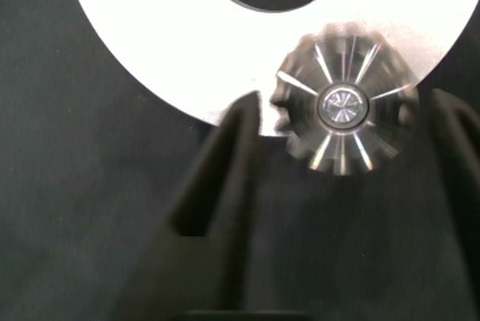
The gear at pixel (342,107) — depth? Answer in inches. It's 4.5 inches away.
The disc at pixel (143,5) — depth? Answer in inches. It's 5.6 inches away.
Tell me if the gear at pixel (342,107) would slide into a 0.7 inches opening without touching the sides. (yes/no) No.
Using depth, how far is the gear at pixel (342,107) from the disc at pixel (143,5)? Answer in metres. It's about 0.078 metres.
